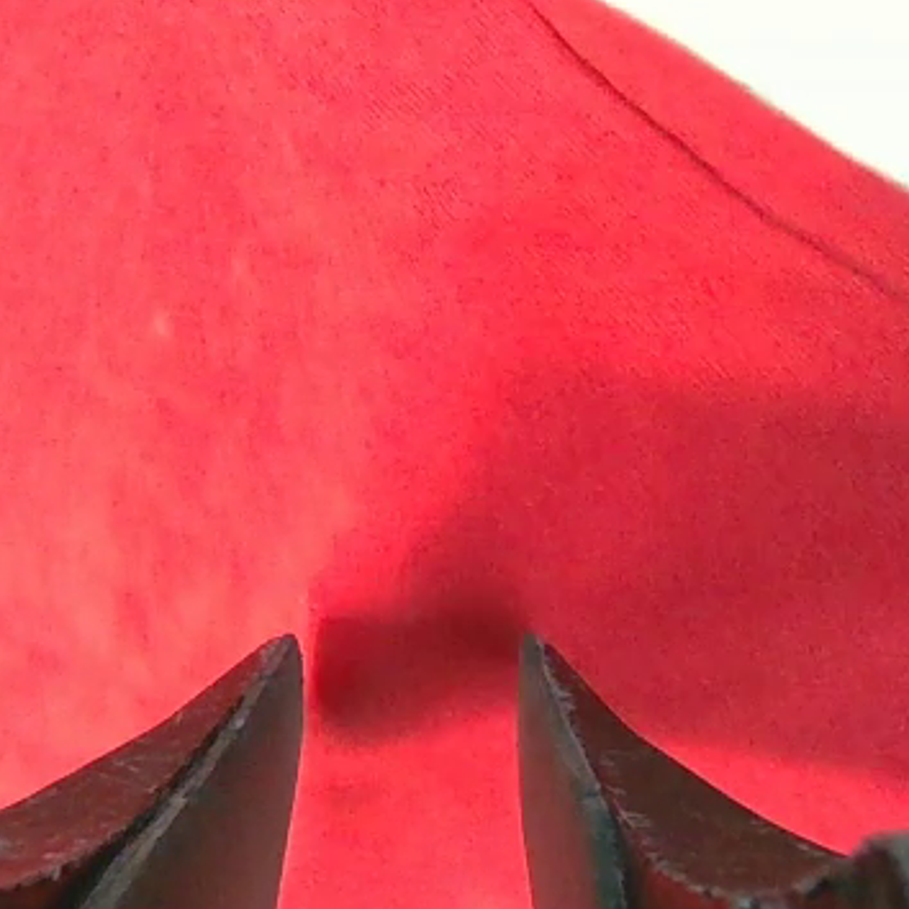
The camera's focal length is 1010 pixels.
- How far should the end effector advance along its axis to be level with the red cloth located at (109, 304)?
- ~3.6 cm
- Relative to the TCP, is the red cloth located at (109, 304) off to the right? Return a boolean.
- false
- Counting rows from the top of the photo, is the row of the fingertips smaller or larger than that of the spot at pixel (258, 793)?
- smaller
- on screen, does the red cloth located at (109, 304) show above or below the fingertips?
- above
